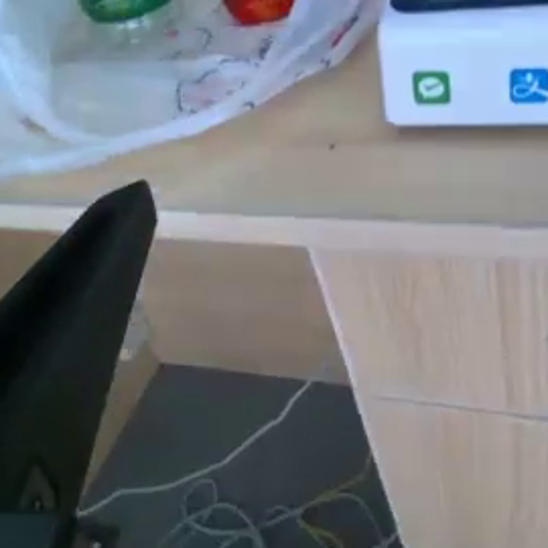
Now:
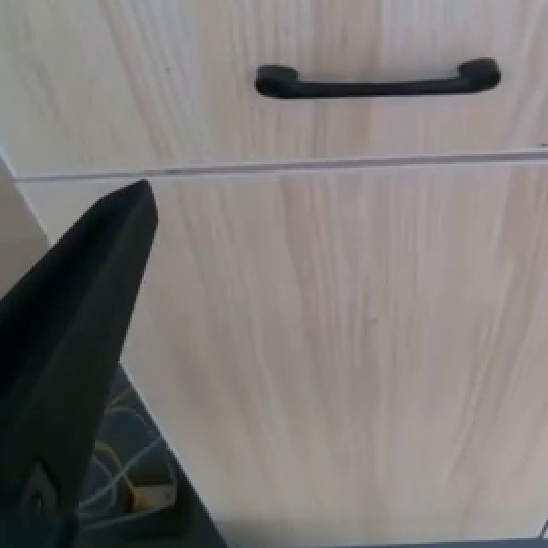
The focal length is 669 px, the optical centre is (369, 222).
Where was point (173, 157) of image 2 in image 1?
[525, 405]
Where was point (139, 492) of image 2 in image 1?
out of view
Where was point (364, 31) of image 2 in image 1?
out of view
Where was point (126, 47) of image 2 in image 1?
[511, 318]
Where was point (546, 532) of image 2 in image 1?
out of view
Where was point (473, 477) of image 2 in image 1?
out of view
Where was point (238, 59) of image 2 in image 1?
out of view
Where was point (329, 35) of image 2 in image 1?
out of view
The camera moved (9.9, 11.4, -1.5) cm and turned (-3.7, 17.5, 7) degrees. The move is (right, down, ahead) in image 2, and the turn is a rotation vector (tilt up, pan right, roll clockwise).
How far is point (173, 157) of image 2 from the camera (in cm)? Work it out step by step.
In image 1: (525, 405)
Lens distortion: small
With the camera's turn undone = (525, 405) rotated by (3.7, -17.5, -7) degrees = (335, 348)
Disparity in y = 348 - 157 = 191 px
Pixels from centre = 348 - 222 = 126 px
Depth = (focal length * move down - pixels from centre * move ahead) / disparity = (669 * 11.4 - 126 * (-1.5)) / 191 = (7626.6 - (-189)) / 191 = 7815.6 / 191 = 40.9 cm
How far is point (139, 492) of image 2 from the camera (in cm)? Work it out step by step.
In image 1: out of view, so can't triangulate
Depth ~ 108.5 cm
